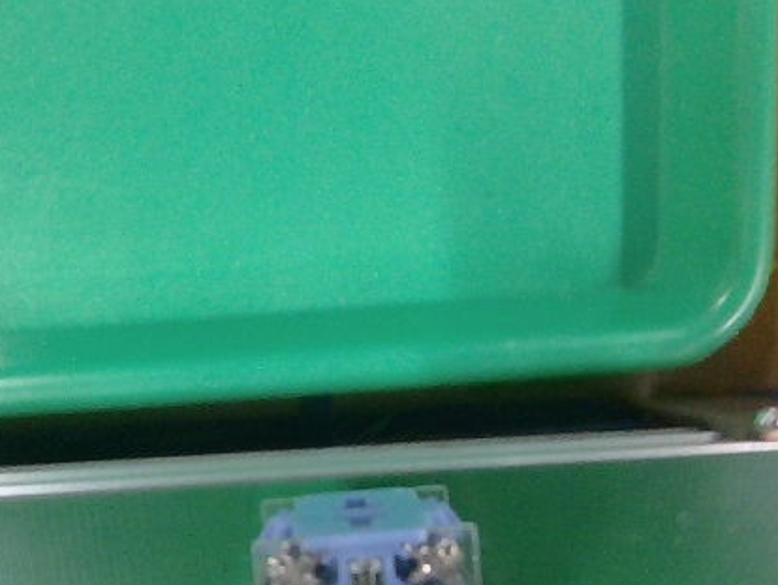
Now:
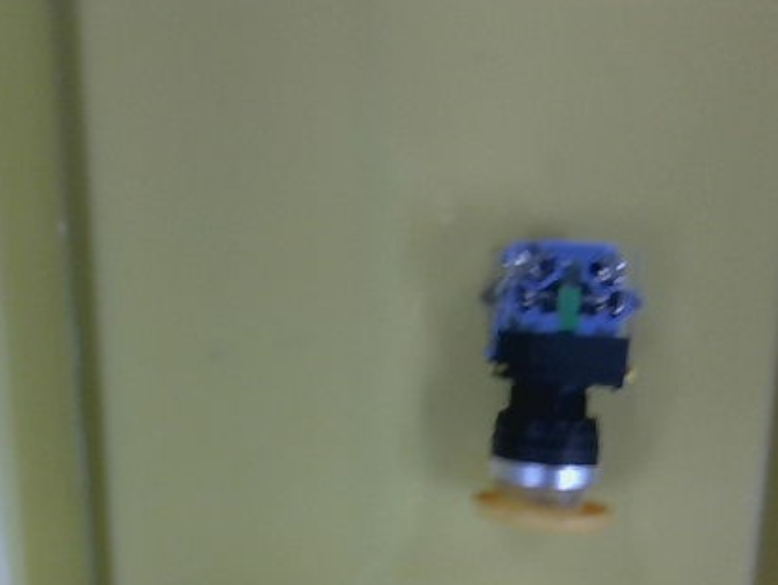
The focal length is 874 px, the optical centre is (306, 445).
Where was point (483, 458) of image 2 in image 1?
out of view
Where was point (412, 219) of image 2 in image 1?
out of view
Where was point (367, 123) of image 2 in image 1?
out of view
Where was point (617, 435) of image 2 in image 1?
out of view
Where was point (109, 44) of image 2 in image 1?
out of view
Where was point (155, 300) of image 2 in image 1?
out of view
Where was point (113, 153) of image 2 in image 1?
out of view
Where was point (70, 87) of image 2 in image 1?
out of view
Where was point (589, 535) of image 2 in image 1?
out of view
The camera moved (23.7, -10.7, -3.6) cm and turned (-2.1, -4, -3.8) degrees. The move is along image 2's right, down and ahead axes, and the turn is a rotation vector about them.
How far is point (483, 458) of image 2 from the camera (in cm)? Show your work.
In image 1: out of view, so can't triangulate
Depth by eye ≈ 26.0 cm
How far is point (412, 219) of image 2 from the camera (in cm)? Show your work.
In image 1: out of view, so can't triangulate
Depth by eye ≈ 24.6 cm
